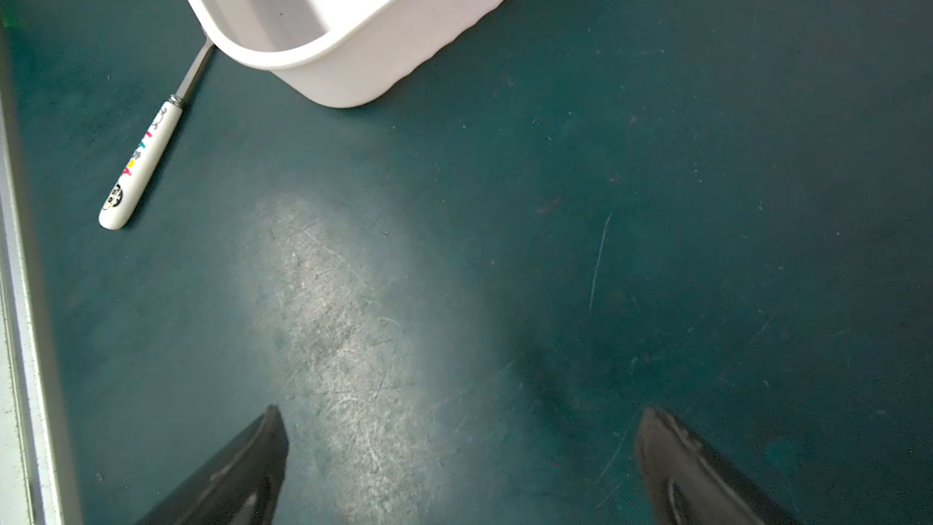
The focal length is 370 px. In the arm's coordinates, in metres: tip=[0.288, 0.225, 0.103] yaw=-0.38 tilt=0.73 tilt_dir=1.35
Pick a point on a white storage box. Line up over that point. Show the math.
White storage box: pixel (379, 29)
Spot straight below the gripper: (482, 385)
Offset right in the picture ≈ -0.041 m
Offset up in the picture ≈ 0.149 m
Picture right, in the arm's axes = (cos(yaw), sin(yaw)) = (cos(-0.38), sin(-0.38)) = (0.929, -0.371)
Picture up, in the arm's axes = (-sin(yaw), cos(yaw)) = (0.371, 0.929)
Move = offset right × picture right + offset up × picture up = -0.041 × (0.929, -0.371) + 0.149 × (0.371, 0.929) = (0.017, 0.154) m
Target = tip + move = (0.288, 0.225) + (0.017, 0.154) = (0.305, 0.379) m
Length of the move = √(0.017² + 0.154²) = 0.155 m
Lined up before moving (within 0.02 m)? 0.155 ≥ 0.02, so no
